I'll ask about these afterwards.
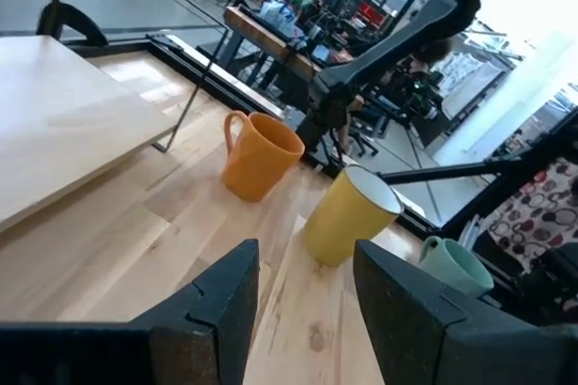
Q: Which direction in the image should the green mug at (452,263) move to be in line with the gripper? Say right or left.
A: left
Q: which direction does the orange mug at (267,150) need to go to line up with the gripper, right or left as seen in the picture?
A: right
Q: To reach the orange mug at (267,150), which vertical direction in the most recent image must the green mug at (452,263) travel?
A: up
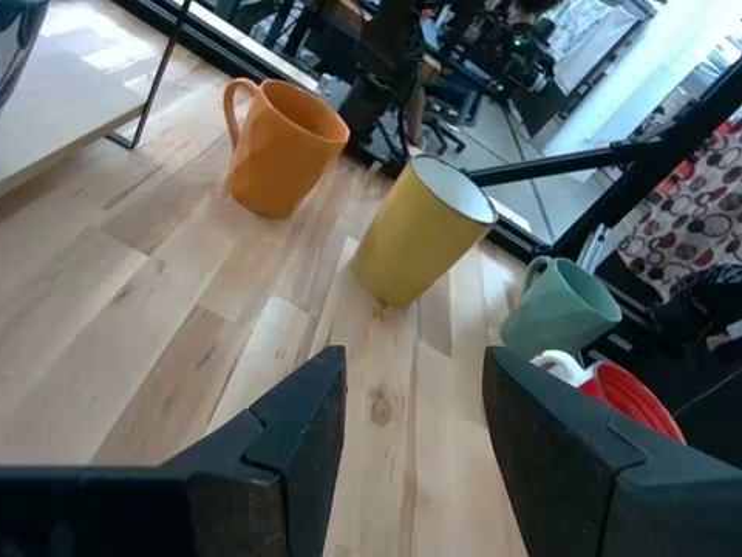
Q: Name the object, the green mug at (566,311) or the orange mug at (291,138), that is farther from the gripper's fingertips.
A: green mug
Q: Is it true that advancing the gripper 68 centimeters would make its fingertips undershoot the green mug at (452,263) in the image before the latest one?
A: No
